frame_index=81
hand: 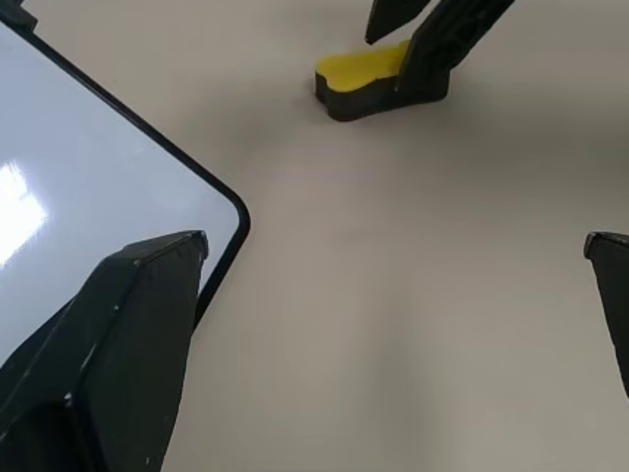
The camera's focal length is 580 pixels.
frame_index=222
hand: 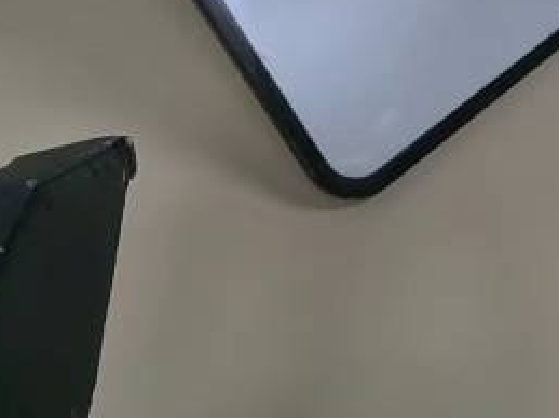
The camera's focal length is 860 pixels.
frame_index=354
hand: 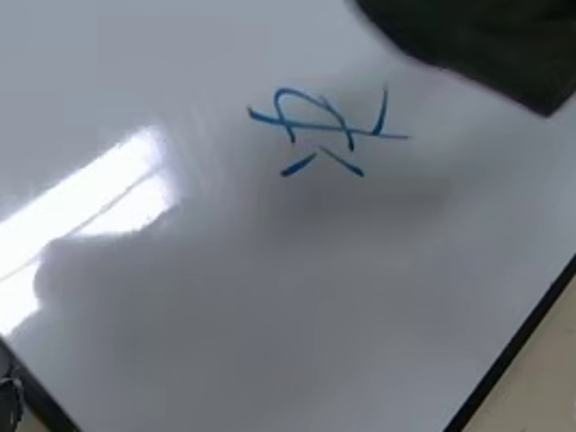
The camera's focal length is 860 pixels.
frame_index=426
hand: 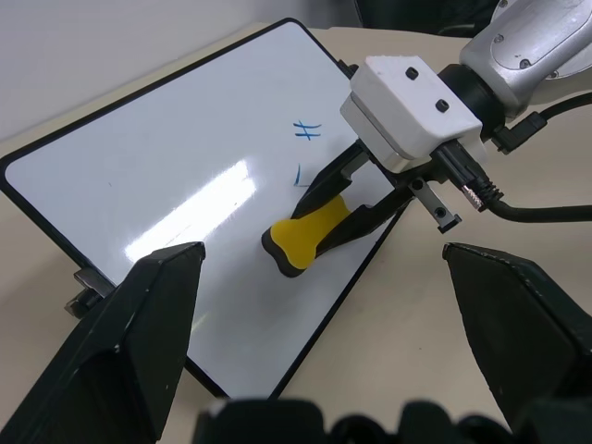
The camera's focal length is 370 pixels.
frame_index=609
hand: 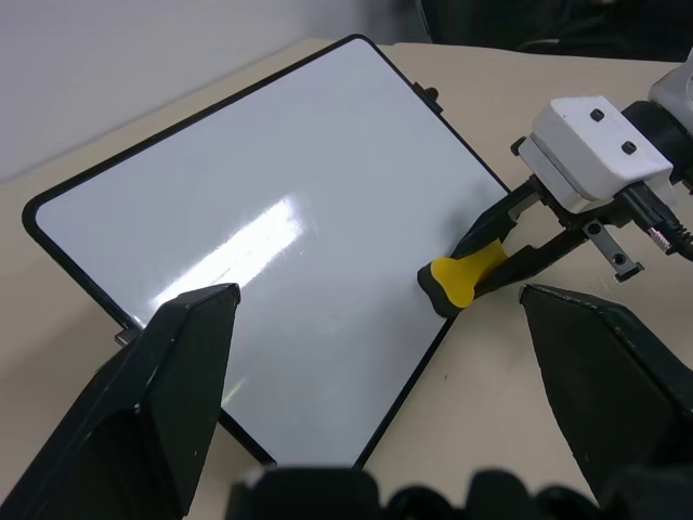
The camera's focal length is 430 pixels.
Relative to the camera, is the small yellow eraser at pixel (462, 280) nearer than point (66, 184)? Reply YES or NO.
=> NO.
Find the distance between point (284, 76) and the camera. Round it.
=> 28 cm.
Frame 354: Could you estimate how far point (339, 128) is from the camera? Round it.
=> 25 cm.
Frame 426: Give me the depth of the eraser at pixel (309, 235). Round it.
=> 25 cm.
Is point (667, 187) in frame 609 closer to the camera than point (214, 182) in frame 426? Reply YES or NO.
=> YES.
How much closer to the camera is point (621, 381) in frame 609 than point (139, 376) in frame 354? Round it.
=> 12 cm.
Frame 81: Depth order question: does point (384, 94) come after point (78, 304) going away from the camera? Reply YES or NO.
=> YES.
